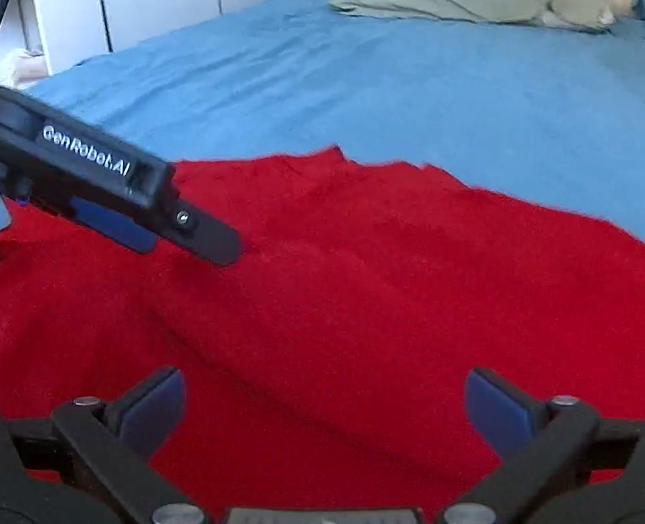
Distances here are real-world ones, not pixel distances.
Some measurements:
Measure how far pixel column 576, row 120 and pixel column 439, row 283 are from each other. Reply in plain English. Answer: Straight-line distance, pixel column 576, row 120 to pixel column 439, row 283: 31.6 centimeters.
Is pixel column 353, row 161 nearer the camera than pixel column 439, row 283, or is it the reverse? Reply in plain English. Answer: Pixel column 353, row 161 and pixel column 439, row 283 differ in depth, and the closer of them is pixel column 439, row 283.
Pixel column 555, row 269 closer than pixel column 368, row 230? Answer: Yes
